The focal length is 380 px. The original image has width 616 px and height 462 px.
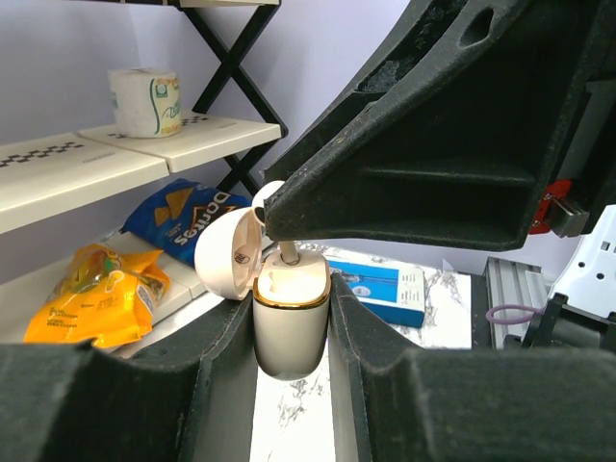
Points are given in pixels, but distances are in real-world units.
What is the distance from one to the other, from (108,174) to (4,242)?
289mm

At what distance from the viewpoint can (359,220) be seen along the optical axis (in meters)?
0.123

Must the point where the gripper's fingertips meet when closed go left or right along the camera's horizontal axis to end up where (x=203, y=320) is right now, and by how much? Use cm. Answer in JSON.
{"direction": "left", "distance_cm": 2.1}

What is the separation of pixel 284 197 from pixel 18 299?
614 millimetres

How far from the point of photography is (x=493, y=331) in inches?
21.89

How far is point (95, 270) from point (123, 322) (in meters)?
0.100

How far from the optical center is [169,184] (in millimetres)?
793

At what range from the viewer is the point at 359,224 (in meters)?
0.124

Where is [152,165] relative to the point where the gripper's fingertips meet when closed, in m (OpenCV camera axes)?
(-0.191, -0.107, 0.320)

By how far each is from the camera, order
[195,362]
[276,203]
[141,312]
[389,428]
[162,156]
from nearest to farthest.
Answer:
[389,428] < [195,362] < [276,203] < [141,312] < [162,156]

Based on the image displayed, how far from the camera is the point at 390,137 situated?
0.348 feet

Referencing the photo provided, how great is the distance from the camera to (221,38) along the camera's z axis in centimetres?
67.2

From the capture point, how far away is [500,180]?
0.344 ft

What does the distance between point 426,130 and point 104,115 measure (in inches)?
29.61

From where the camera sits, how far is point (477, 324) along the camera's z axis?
1.866ft

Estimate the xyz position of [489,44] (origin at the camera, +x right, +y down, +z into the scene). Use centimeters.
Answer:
(4.0, -4.3, 8.4)

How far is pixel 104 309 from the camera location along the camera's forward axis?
452 mm

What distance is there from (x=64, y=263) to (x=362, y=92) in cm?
67.6

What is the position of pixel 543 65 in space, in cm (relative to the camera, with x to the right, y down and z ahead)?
(5.8, -4.2, 9.2)

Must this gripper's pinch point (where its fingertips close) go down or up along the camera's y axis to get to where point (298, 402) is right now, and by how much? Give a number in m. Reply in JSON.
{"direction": "down", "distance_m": 0.179}

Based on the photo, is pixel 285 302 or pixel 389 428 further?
pixel 285 302

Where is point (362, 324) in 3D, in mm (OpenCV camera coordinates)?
(13, 22, 93)

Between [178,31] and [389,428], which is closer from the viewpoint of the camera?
[389,428]

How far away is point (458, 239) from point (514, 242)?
0.016 m

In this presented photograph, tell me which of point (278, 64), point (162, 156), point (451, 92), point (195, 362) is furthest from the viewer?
point (278, 64)

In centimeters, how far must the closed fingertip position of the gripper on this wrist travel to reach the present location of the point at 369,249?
63.8

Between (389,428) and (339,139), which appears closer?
(389,428)
